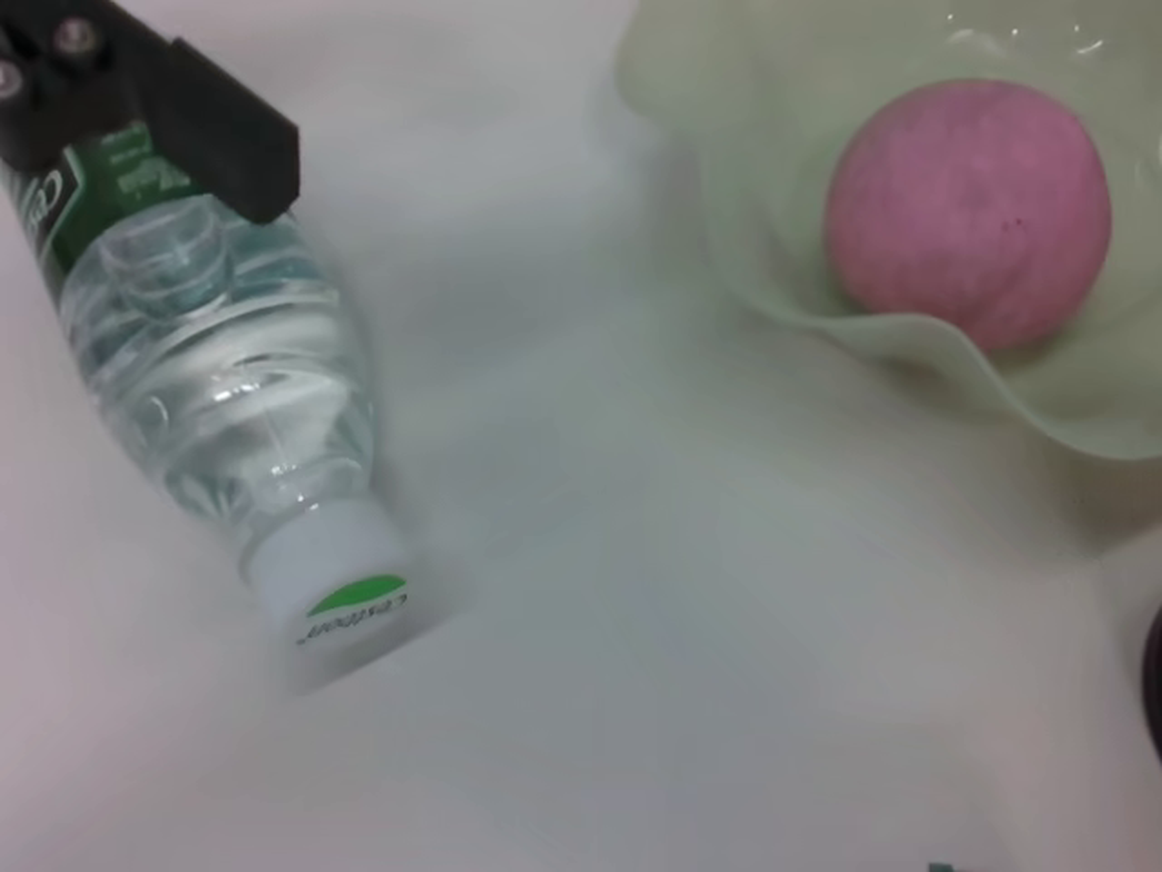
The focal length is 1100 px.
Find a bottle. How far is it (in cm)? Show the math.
Position in the image: (211, 336)
Opposite edges: (113, 432), (352, 330)
Size in pixels = √((352 − 113)² + (432 − 330)²) = 260 px
Actual size ≈ 5.5 cm
Depth = focal length × actual size / size in pixels = 1100 × 5.5 / 260 = 23.3 cm
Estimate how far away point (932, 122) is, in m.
0.25
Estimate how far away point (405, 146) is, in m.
0.33
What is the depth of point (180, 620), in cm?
25.1
